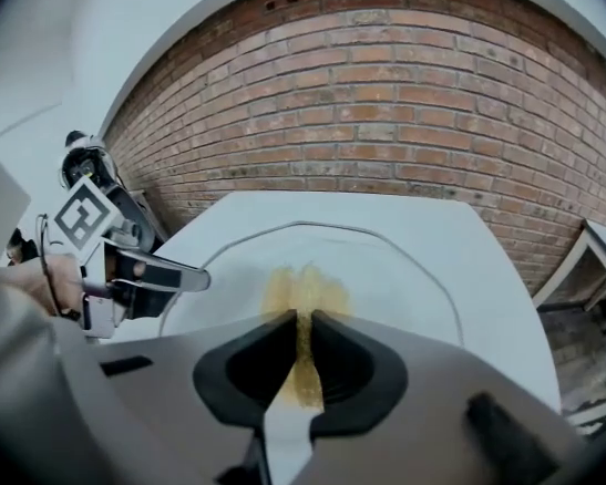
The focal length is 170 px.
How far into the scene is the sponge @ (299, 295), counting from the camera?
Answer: 4.8 inches
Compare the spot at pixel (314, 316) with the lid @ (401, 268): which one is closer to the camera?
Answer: The spot at pixel (314, 316)
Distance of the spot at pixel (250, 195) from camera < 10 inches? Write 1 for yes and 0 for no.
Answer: 0
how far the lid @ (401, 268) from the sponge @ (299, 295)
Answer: 8.2 inches
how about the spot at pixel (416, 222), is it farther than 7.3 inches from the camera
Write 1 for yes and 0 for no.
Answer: 1
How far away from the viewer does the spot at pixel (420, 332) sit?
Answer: 6.8 inches
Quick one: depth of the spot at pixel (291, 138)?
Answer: 20.7 inches
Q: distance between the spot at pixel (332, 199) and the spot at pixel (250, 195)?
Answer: 11.6 inches
